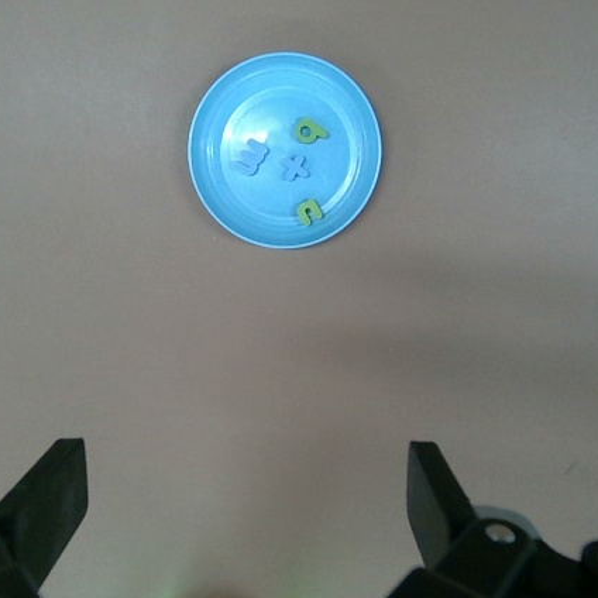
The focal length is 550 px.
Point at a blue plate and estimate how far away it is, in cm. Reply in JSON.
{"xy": [284, 136], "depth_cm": 57.8}
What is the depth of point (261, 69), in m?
0.56
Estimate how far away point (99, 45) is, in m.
0.57
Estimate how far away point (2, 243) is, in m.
0.61
